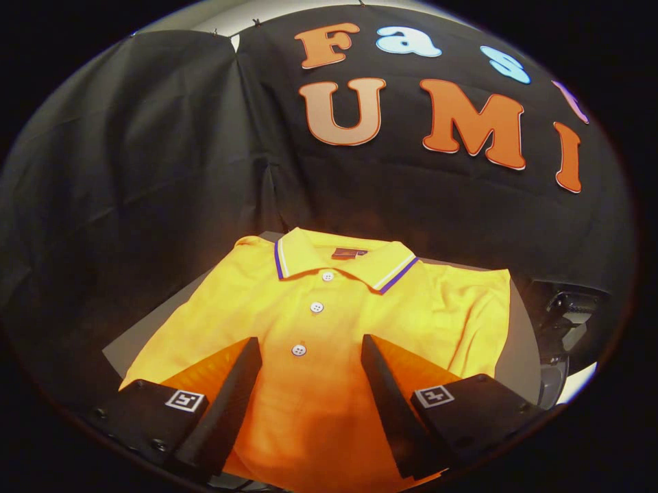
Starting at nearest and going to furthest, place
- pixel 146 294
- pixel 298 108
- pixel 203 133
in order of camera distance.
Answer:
1. pixel 146 294
2. pixel 203 133
3. pixel 298 108

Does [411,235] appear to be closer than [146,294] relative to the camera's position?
No

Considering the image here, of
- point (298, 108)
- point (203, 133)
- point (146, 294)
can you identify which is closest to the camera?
point (146, 294)

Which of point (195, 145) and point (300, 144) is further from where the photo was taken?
point (300, 144)

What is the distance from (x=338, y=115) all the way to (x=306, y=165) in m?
0.305

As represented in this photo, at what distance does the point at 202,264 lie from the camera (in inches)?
31.59

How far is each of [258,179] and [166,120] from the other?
540 mm

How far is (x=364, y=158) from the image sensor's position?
80.4 cm

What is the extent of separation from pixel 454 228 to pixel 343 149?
556 mm

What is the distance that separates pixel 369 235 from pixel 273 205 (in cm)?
48.9

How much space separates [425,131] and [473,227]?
1.418ft

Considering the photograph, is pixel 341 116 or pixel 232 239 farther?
pixel 232 239

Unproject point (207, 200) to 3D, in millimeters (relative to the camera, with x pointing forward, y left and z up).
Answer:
(774, 472, 212)

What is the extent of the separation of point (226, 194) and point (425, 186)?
0.785 metres

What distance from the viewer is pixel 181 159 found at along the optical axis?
2.088 feet

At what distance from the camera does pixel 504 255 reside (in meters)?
0.693

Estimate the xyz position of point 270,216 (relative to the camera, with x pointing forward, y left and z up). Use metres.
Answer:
(1.058, 0.283, 0.172)

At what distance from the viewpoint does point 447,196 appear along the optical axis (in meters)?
0.722

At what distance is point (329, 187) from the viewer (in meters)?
0.954

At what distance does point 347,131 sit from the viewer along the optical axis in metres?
0.770

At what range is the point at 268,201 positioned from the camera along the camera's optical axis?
102.6 centimetres

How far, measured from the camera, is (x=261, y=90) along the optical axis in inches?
31.14

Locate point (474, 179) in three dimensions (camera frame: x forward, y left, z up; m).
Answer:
(0.633, -0.513, 0.274)
